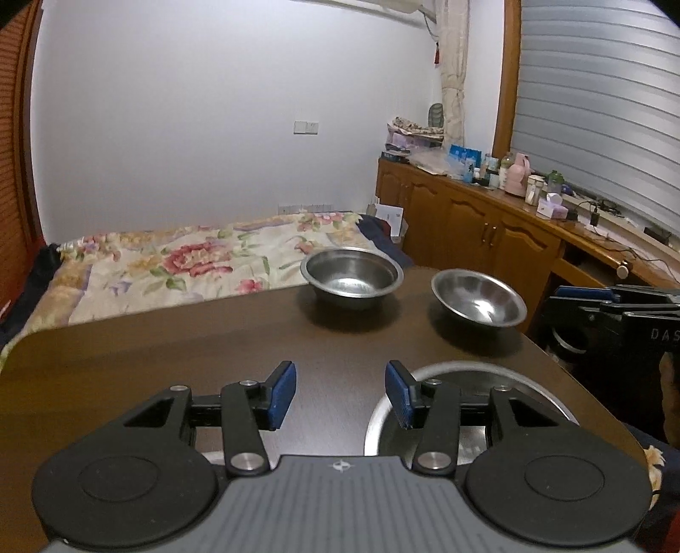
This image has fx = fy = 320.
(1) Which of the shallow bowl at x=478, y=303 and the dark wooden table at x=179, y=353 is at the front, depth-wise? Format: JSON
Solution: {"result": "dark wooden table"}
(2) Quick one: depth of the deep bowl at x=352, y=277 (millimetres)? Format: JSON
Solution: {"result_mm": 445}
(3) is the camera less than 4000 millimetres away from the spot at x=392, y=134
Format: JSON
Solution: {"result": true}
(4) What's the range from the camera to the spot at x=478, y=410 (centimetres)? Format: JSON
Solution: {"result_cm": 9.3}
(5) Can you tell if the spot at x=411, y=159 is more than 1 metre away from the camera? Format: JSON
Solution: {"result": true}
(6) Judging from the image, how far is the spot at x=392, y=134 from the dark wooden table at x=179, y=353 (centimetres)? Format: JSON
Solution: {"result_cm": 219.9}
